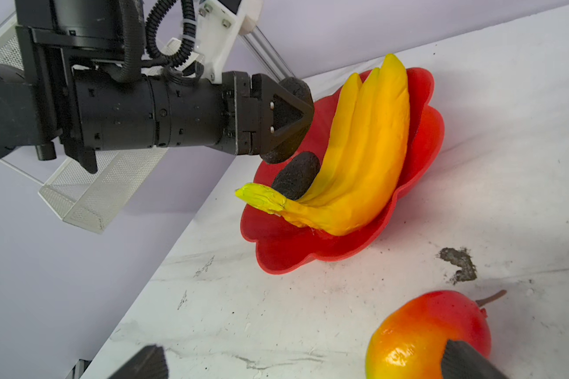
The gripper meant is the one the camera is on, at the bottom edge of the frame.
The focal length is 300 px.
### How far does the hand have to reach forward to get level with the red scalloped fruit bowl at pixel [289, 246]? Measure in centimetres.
Roughly 19.3 cm

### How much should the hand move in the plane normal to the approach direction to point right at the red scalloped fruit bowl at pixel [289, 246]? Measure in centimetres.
0.8 cm to the left / 10.4 cm down

